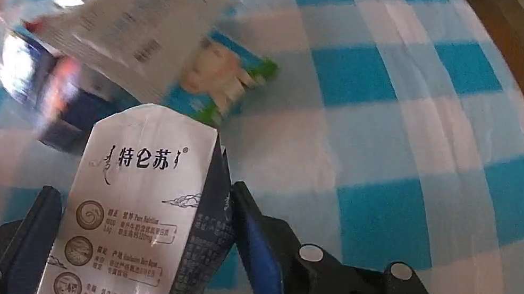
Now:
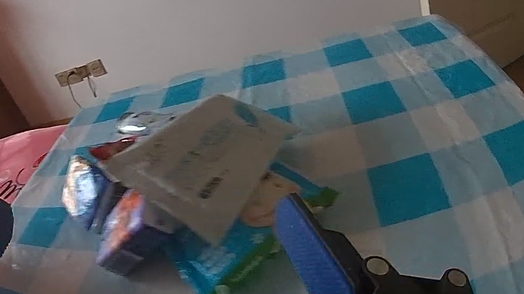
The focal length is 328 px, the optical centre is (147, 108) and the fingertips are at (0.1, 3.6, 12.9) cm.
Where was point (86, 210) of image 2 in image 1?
[24, 86]
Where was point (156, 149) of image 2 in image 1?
[91, 13]
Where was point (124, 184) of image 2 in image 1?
[60, 52]
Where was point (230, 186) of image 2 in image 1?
[168, 50]
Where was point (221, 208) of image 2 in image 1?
[158, 72]
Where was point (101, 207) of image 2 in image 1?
[37, 80]
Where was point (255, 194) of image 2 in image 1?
[194, 61]
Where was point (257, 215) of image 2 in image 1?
[196, 81]
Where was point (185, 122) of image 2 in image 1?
out of view
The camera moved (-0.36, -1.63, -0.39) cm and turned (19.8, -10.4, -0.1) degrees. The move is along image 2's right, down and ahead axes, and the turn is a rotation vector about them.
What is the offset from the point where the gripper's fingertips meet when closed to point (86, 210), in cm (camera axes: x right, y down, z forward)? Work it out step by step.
Same point in image 1: (24, 86)
Lens distortion: too large to triangulate
Depth ≈ 28.1 cm
Right of the camera ≈ -5.5 cm
Down from the camera ≈ 9.2 cm
From the fingertips = (right, down, depth) - fingertips = (-5.5, 9.2, 28.1) - (0.1, 3.6, 12.9) = (-5.6, 5.6, 15.2) cm
Between the fingers? no
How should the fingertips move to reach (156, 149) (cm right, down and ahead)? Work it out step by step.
Same point in image 1: (91, 13)
Lens distortion: too large to triangulate
Depth ≈ 22.8 cm
Right of the camera = (x - centre x) × depth / focal length = (156 - 147) × 22.8 / 328 = 0.6 cm
Down from the camera = (y - centre y) × depth / focal length = (149 - 108) × 22.8 / 328 = 2.9 cm
From the fingertips = (right, down, depth) - fingertips = (0.6, 2.9, 22.8) - (0.1, 3.6, 12.9) = (0.5, -0.7, 9.9) cm
Between the fingers? no
